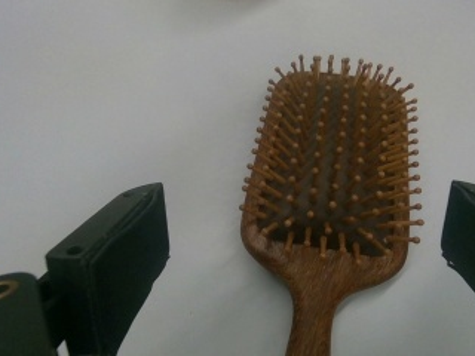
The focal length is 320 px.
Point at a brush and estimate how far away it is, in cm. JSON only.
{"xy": [331, 165], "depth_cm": 16.5}
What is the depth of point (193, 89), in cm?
22.1
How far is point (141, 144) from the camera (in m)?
0.199
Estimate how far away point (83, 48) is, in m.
0.242
